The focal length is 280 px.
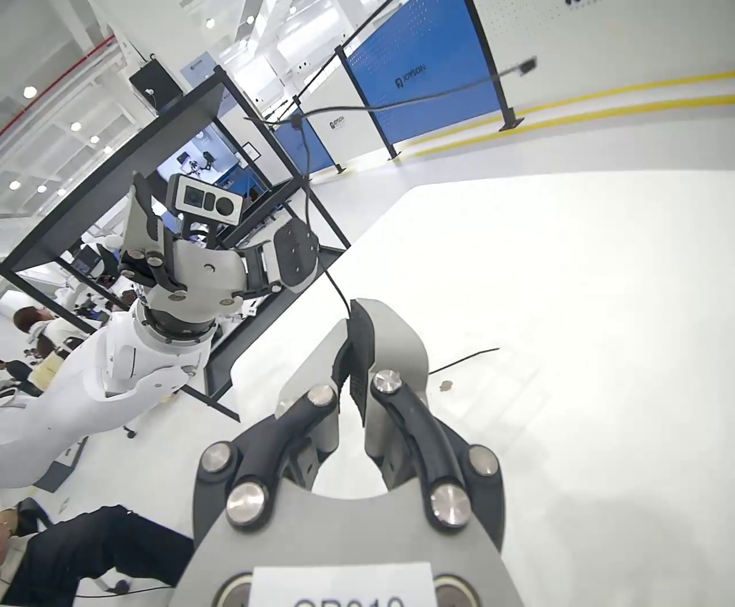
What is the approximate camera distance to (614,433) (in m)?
0.181

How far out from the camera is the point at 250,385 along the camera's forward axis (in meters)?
0.482

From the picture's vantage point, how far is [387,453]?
8.6 cm

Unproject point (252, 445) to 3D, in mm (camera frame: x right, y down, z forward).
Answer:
(-28, 36, 71)

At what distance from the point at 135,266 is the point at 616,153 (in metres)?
1.811

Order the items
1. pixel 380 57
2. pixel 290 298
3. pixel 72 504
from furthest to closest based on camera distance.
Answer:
pixel 380 57
pixel 72 504
pixel 290 298

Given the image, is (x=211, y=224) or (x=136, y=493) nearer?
(x=211, y=224)

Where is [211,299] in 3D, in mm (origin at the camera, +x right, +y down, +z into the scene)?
(-126, -5, 227)

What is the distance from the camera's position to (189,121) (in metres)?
0.850

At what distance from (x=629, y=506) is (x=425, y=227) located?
0.446 meters

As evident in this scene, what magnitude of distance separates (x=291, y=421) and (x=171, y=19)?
467.0 centimetres

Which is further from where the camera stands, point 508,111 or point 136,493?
point 508,111

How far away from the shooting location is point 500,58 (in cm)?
168.8

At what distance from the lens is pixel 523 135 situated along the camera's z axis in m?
1.829

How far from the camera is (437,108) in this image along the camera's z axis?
235.4 centimetres

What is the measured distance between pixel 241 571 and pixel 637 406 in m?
0.254

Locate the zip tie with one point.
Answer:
(297,121)

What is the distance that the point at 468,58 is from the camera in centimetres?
181.0
